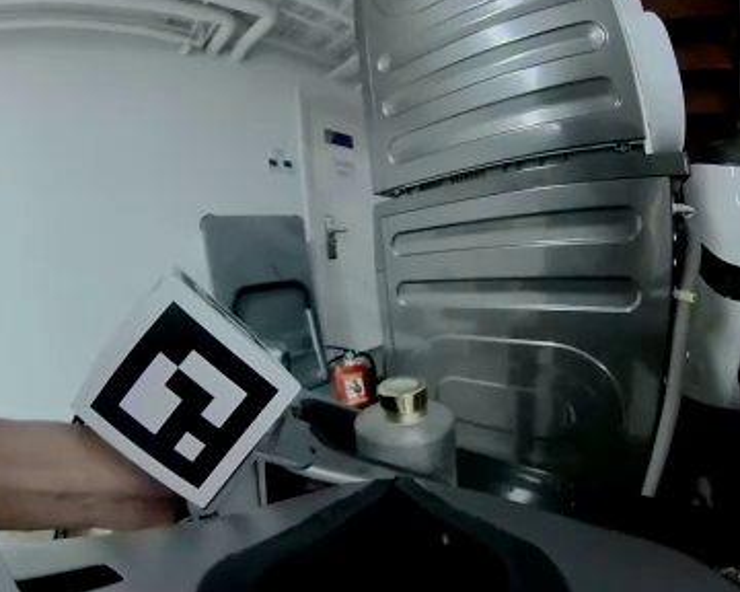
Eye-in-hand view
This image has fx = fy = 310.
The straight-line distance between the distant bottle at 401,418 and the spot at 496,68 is 51 centimeters.
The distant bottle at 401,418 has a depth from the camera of 17 centimeters.
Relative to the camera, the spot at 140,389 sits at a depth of 9 centimeters.
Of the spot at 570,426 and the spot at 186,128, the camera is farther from the spot at 186,128.
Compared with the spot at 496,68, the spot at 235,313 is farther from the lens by 118 centimeters.
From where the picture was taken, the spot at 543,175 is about 39 centimeters away.
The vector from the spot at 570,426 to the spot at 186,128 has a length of 211 centimeters.
